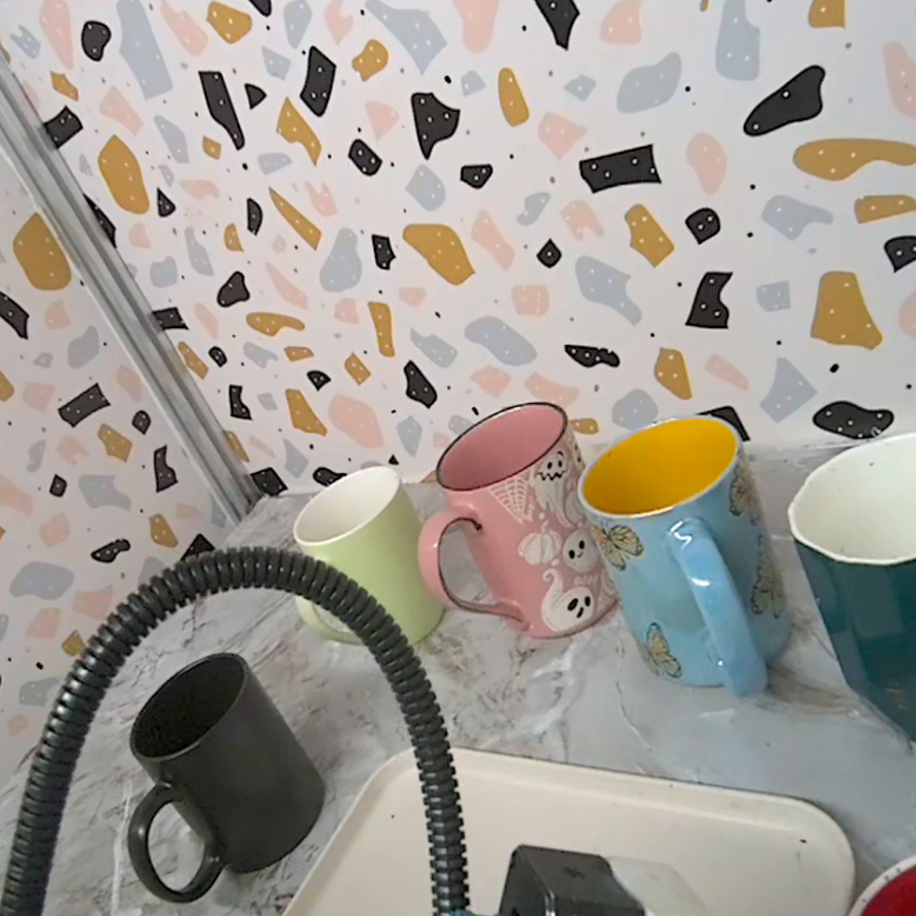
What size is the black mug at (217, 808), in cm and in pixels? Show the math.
Physical span ≈ 11.6 cm
Edge pixels: (147, 703), (258, 869)
Apparent span = √((258 - 147)² + (869 - 703)²) = 200 px
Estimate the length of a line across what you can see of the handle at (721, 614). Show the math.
Physical span ≈ 8.4 cm
Edge pixels: (682, 517), (754, 694)
Apparent span = √((754 - 682)² + (694 - 517)²) = 191 px
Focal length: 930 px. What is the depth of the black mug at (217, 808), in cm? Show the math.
Depth = focal length × physical span / apparent span = 930 × 11.6 / 200 = 53.9 cm
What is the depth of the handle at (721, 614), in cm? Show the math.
Depth = focal length × physical span / apparent span = 930 × 8.4 / 191 = 40.9 cm
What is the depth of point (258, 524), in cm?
96.4
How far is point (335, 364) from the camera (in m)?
0.860
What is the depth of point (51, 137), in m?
0.871
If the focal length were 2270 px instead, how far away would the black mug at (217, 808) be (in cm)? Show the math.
Depth = focal length × physical span / apparent span = 2270 × 11.6 / 200 = 131.7 cm
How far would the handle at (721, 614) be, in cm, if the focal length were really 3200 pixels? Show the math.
Depth = focal length × physical span / apparent span = 3200 × 8.4 / 191 = 140.7 cm
